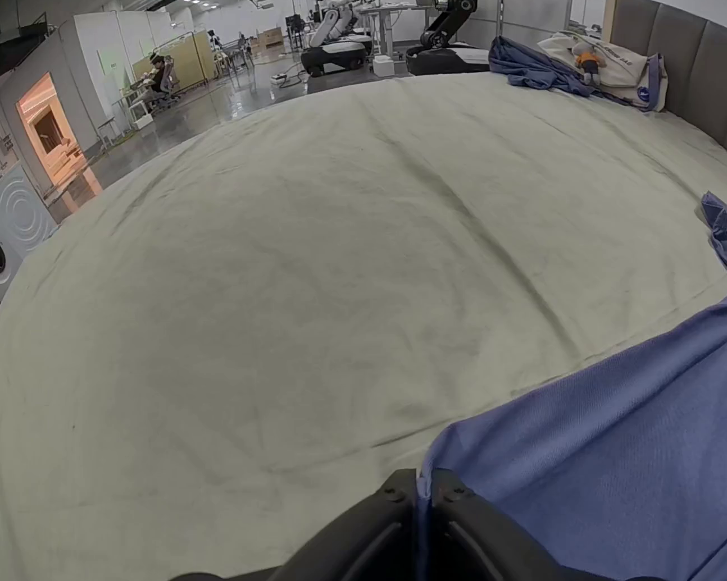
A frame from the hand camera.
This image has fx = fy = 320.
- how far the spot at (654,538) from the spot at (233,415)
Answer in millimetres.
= 263
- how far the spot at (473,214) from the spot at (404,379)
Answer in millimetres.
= 172
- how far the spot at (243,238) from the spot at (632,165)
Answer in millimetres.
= 512
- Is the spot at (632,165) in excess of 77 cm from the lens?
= No.
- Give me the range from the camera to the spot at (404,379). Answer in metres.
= 0.182
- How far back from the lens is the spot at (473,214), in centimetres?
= 27.5
